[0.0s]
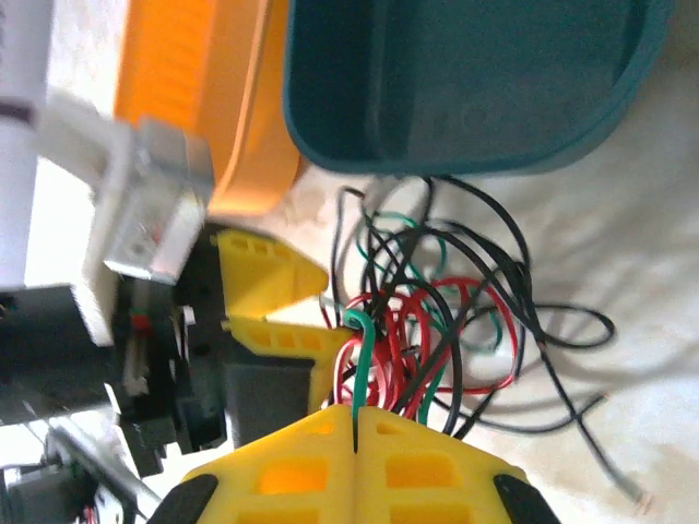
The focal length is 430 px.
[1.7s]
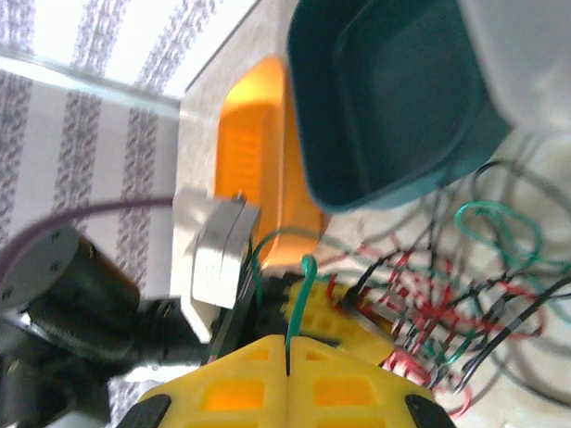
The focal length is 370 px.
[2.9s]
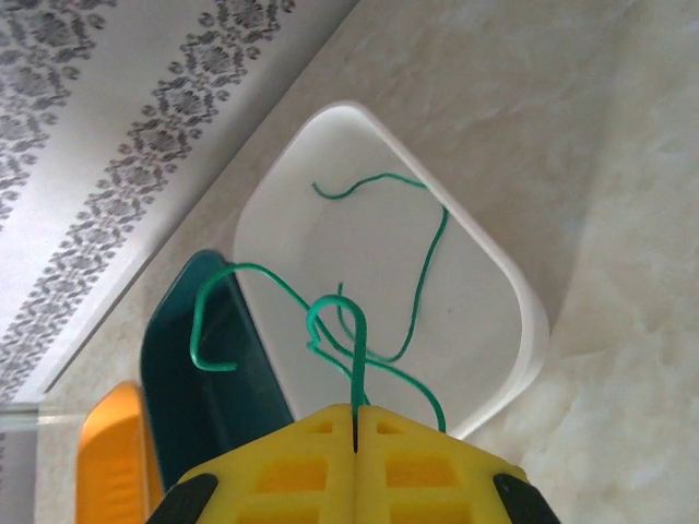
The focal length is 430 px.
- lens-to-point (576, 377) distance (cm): 23.1
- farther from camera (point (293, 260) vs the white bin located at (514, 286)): point (293, 260)
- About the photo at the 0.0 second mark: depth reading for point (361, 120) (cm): 26.1
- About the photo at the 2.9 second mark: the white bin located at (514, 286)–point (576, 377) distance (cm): 7.7
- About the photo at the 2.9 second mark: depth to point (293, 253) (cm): 38.9
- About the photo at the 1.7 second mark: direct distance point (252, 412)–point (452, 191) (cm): 26.8
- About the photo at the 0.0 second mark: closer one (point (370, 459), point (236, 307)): point (370, 459)
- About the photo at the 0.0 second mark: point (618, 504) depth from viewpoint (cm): 18.7
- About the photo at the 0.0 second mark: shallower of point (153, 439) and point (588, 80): point (153, 439)
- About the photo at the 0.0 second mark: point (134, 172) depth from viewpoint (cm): 12.2
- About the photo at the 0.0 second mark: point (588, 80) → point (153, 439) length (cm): 24.2
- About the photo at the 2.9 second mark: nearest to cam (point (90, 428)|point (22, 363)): point (90, 428)
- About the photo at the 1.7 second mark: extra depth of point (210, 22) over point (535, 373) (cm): 45.4
